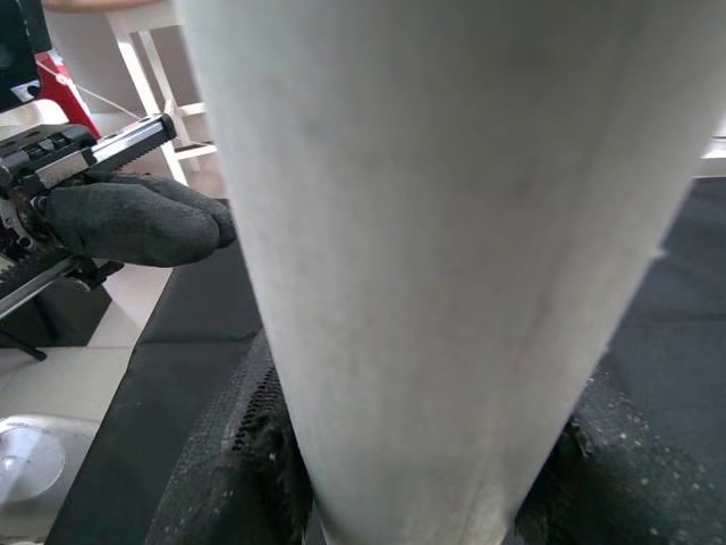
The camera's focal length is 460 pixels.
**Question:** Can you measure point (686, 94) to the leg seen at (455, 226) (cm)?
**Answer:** about 2.1 cm

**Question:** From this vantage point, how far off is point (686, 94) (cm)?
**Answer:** about 3.7 cm

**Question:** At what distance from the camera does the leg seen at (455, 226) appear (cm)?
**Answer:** about 4.2 cm

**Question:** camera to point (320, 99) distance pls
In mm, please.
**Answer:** about 37 mm

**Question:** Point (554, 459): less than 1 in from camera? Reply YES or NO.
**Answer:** NO

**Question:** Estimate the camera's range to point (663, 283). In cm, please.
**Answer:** about 30.3 cm

